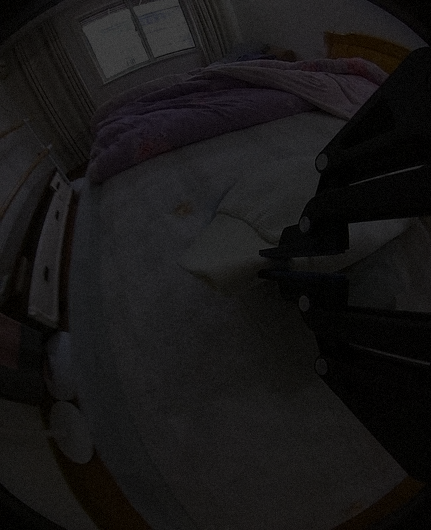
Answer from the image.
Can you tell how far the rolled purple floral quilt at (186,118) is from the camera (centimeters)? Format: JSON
{"value_cm": 49.2}
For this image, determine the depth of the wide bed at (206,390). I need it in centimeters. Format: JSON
{"value_cm": 19.1}
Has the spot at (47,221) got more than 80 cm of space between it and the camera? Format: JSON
{"value": true}
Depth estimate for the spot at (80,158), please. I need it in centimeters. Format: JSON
{"value_cm": 209.6}
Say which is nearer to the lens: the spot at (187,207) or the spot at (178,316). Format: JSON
{"value": "spot at (178,316)"}
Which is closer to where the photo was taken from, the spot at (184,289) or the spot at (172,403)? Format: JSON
{"value": "spot at (172,403)"}
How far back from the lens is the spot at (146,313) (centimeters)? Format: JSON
{"value_cm": 25.9}
